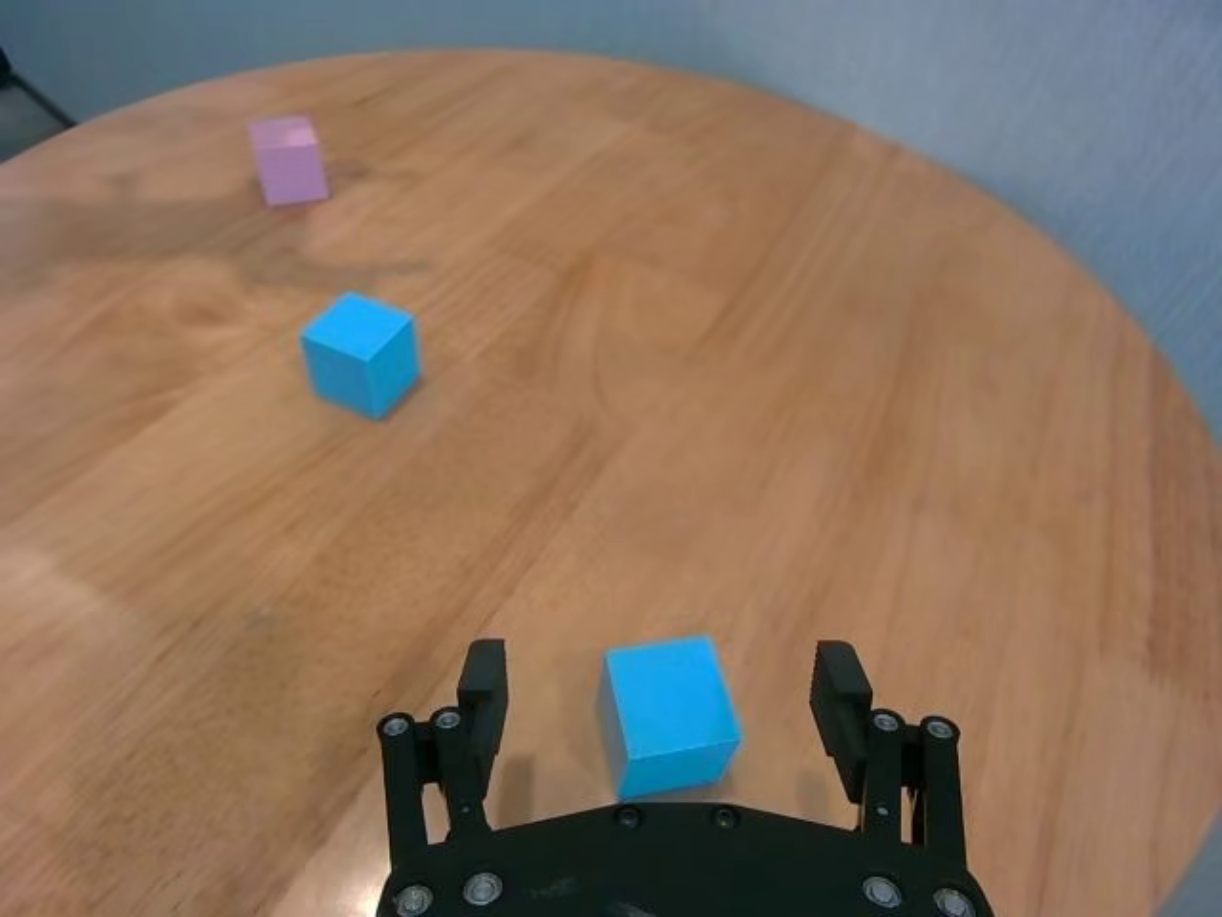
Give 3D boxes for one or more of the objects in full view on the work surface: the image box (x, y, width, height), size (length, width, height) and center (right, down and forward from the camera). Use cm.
1. blue cube: [598, 636, 145, 163], [3.3, 3.2, 3.1], [1.3, 7.3, 20.5] cm
2. blue cube: [300, 292, 120, 126], [3.3, 3.1, 3.1], [-9.4, -3.6, 28.7] cm

